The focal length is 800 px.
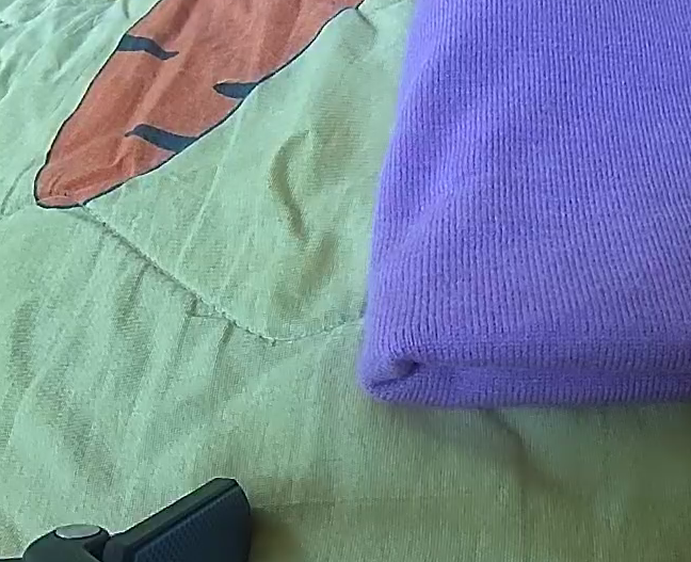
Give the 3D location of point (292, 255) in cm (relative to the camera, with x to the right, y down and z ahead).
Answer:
(-1.3, -0.6, 19.7)

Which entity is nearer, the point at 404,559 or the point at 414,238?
the point at 404,559

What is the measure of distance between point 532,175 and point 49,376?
0.406 feet

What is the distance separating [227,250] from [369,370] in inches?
2.55

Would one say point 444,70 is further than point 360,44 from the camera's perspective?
No

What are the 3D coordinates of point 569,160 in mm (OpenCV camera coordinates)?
(51, -28, 176)

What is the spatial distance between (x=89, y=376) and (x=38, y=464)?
25 mm

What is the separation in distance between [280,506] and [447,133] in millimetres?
94

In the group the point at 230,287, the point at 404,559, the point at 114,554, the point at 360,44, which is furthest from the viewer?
the point at 360,44

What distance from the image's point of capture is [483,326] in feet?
0.48

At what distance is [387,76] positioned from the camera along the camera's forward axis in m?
0.24

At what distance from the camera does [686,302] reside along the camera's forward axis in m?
0.14

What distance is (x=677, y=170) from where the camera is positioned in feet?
0.56

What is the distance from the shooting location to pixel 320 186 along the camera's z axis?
213 mm

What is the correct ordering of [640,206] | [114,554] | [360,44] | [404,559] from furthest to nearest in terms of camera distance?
1. [360,44]
2. [640,206]
3. [404,559]
4. [114,554]

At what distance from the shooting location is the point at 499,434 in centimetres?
15.3

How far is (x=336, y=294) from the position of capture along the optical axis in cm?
18.6

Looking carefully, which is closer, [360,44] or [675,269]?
[675,269]

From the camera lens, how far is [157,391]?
0.575 ft

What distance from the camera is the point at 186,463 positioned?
6.36 inches

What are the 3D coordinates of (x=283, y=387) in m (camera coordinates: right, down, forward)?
(-0.014, 0.023, 0.170)

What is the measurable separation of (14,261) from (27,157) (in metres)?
0.05

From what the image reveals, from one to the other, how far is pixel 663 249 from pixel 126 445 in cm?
12.2
